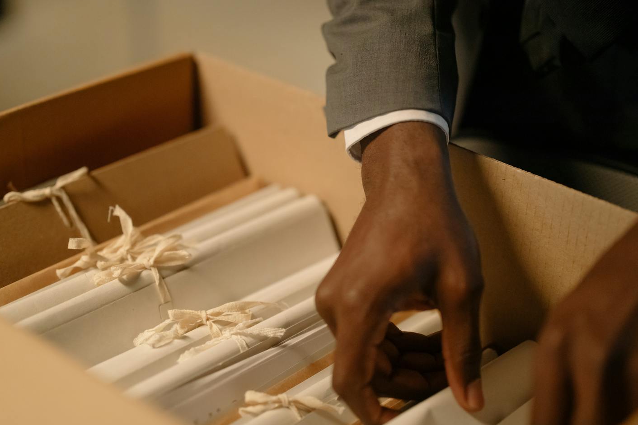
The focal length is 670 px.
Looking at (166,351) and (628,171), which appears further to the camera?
(628,171)

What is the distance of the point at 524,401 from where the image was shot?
0.49 m

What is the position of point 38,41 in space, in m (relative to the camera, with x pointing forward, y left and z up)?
(2.24, 0.96, 0.59)

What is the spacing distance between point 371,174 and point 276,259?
22 cm

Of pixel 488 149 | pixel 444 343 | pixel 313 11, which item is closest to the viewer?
pixel 444 343

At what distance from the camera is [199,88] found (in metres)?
0.87

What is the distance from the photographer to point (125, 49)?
222 centimetres

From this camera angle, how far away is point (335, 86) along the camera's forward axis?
1.92 feet

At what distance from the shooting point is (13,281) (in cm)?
65

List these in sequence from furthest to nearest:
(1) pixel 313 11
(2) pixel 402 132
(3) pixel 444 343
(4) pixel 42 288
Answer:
(1) pixel 313 11 > (4) pixel 42 288 > (2) pixel 402 132 > (3) pixel 444 343

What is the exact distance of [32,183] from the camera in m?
0.73

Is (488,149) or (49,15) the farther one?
(49,15)

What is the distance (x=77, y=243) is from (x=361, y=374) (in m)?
0.33

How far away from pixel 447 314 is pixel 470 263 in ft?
0.12

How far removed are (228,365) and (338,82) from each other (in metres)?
0.26

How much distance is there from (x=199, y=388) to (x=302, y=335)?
0.10 meters

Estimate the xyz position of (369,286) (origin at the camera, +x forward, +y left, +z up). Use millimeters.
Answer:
(418, -31, -46)

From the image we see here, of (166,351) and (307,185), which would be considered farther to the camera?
(307,185)

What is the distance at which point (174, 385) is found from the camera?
52 centimetres

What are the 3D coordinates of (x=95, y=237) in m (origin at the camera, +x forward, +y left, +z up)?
(0.70, 0.24, -0.03)

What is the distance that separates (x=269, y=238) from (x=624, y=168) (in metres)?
0.37

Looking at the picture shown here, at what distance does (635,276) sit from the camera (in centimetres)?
33

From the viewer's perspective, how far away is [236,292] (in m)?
0.67
